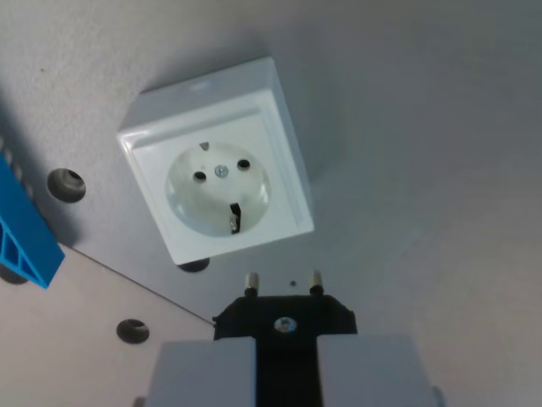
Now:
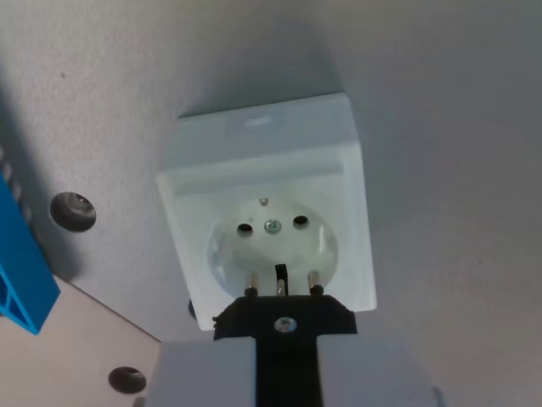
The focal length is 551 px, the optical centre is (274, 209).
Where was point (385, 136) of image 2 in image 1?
[313, 89]
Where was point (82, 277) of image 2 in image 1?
[82, 242]
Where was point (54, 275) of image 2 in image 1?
[58, 243]
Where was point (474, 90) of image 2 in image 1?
[379, 40]
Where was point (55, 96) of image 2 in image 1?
[38, 88]
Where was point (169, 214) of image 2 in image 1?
[131, 166]
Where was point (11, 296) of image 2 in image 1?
[21, 256]
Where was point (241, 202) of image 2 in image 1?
[185, 149]
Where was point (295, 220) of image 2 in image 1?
[239, 163]
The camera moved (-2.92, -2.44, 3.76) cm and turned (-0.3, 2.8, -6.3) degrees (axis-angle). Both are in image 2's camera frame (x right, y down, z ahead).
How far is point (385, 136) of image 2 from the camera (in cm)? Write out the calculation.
Same point in image 1: (313, 89)
Lens distortion: small
With the camera's turn undone = (313, 89) rotated by (0.3, -2.8, 6.3) degrees = (299, 90)
Disparity in x = 299 - 385 = -86 px
Pixels from centre = 299 - 274 = 25 px
Depth = (focal length * move right - pixels from centre * move ahead) / disparity = (551 * (-2.92) - 25 * 3.76) / (-86) = (-1608.92 - 94) / (-86) = -1702.92 / (-86) = 19.8 cm
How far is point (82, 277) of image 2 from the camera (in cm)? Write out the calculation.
Same point in image 1: (82, 242)
Lens distortion: small
With the camera's turn undone = (82, 242) rotated by (0.3, -2.8, 6.3) degrees = (49, 217)
Disparity in y = 217 - 277 = -60 px
Pixels from centre = 217 - 209 = 8 px
Depth = (focal length * move down - pixels from centre * move ahead) / disparity = (551 * (-2.44) - 8 * 3.76) / (-60) = (-1344.44 - 30.08) / (-60) = -1374.52 / (-60) = 22.9 cm
